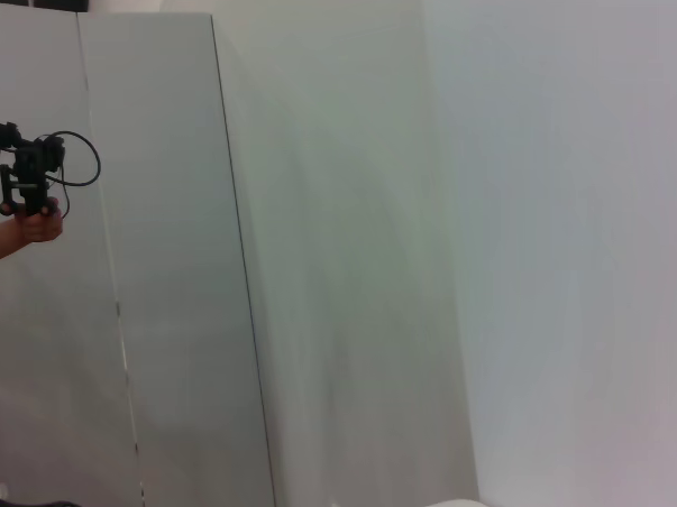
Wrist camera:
ok so the point at [267, 189] and the point at [549, 38], which one is further away from the camera in this shot
1: the point at [549, 38] 2: the point at [267, 189]
2
How far apart are the point at [188, 230] and the point at [89, 360] in real space, point to point?
1: 0.69 metres 2: 0.33 metres 3: 0.47 metres 4: 1.00 metres
3
What distance is the point at [89, 360] from the camera at?
1: 0.88 metres 2: 2.00 metres 3: 0.59 metres 4: 1.33 metres
2
